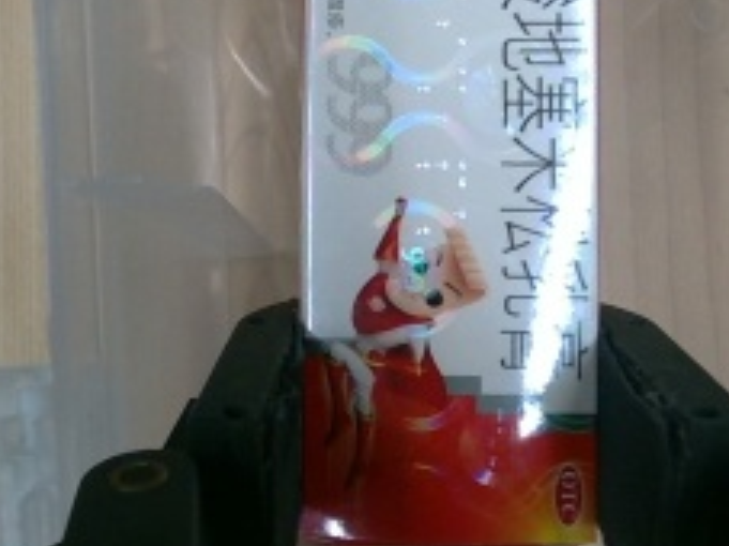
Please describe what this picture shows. The picture shows a white and red box bearing Chinese characters and a cartoon figure, positioned between black gripper jaws, with transparent plastic and a light wood-coloured surface behind it.
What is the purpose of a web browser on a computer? A web browser is used to retrieve and display pages from the World Wide Web.
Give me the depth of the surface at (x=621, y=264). 205 millimetres
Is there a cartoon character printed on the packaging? Yes, a cartoon character is printed on the packaging.
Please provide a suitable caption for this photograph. A shiny box with Chinese lettering is held between two black gripper jaws.
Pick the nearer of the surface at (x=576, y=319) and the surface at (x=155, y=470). the surface at (x=155, y=470)
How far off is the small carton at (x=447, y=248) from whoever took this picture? 92 millimetres
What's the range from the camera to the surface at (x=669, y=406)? 73 millimetres
